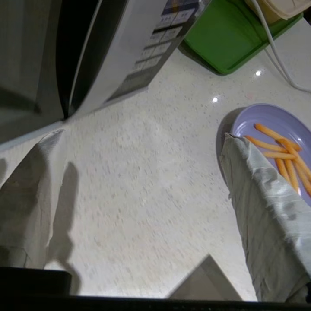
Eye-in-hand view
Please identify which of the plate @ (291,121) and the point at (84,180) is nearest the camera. point at (84,180)
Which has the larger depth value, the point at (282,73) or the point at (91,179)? point at (282,73)
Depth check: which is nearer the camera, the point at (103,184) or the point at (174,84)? point at (103,184)
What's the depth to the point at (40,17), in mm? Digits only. 150
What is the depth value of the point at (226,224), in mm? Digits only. 365
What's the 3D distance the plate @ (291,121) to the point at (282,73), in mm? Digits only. 131
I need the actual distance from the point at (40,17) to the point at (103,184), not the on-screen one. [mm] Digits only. 196
